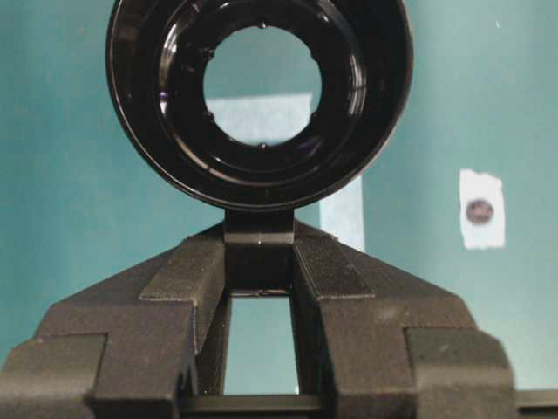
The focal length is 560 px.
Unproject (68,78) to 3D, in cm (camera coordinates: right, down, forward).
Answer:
(-9.1, -5.7, 25.0)

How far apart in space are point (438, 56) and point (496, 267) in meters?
0.097

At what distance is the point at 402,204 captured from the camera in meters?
0.248

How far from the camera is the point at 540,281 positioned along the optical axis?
9.63 inches

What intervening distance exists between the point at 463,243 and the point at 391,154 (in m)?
0.051

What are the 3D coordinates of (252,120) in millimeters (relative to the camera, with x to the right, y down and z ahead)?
(-7, -38, 246)

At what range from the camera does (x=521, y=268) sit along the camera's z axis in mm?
245

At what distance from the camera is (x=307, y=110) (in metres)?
0.245

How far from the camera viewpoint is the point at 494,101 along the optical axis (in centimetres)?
24.0

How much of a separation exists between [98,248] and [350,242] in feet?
0.381

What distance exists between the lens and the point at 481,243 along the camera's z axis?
246mm

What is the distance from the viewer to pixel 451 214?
0.809 ft

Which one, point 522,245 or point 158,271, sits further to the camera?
point 522,245

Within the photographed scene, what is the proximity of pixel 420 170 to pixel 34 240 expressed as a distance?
18.1 centimetres

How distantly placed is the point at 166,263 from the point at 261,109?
146mm

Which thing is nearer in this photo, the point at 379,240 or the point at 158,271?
the point at 158,271

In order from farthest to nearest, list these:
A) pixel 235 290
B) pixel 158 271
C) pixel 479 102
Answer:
pixel 479 102 → pixel 235 290 → pixel 158 271

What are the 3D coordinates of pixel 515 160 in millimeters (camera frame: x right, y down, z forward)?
(108, -20, 242)

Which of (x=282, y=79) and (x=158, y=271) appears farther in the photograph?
(x=282, y=79)

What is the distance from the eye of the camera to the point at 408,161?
24.6cm

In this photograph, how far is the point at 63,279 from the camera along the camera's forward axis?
0.260m

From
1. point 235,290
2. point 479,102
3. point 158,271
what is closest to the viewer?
point 158,271

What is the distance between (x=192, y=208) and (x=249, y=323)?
0.059m
